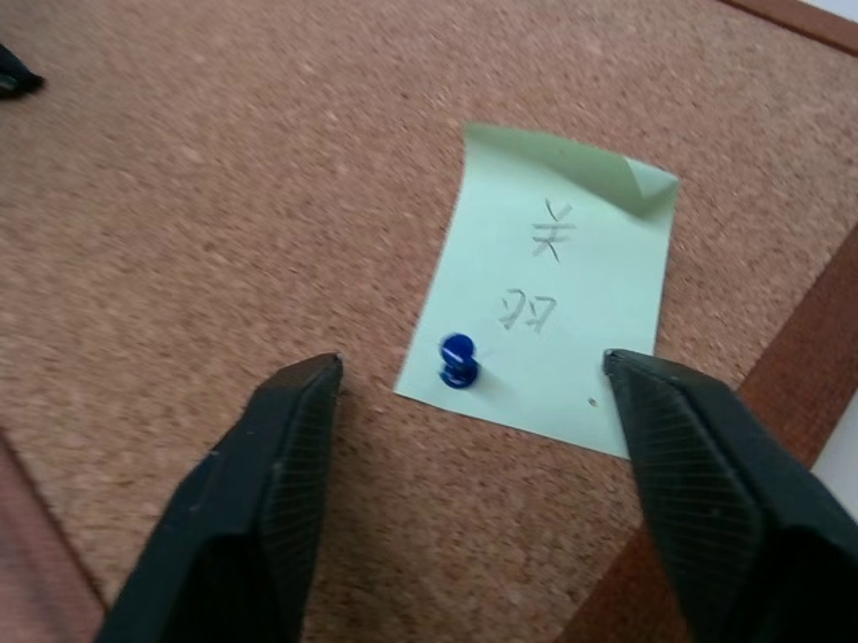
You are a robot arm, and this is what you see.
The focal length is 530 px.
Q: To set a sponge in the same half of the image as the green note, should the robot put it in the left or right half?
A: right
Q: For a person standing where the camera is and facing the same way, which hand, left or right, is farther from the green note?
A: left
